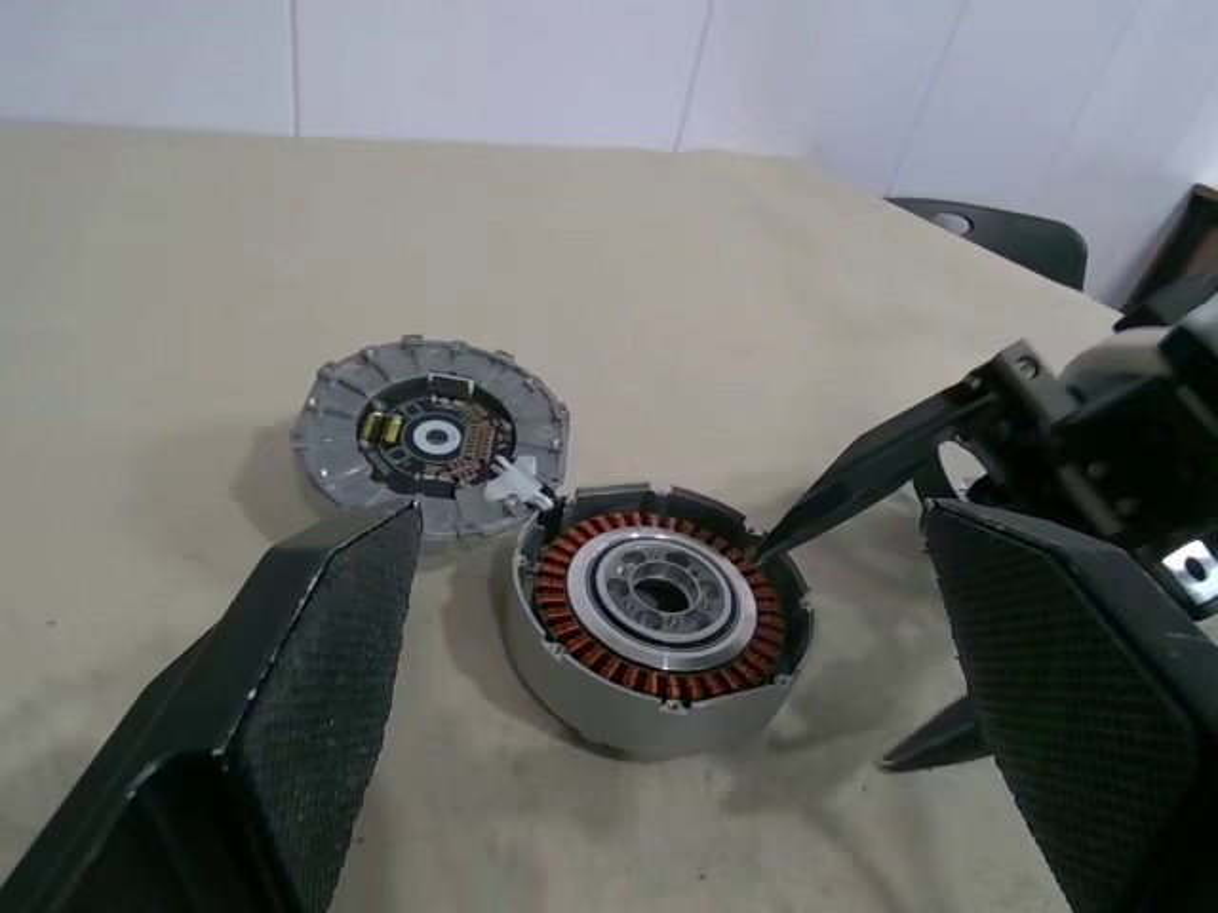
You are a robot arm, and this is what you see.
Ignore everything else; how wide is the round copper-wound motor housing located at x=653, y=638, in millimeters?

Roughly 83 mm.

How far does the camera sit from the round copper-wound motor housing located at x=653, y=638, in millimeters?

It's 201 mm away.

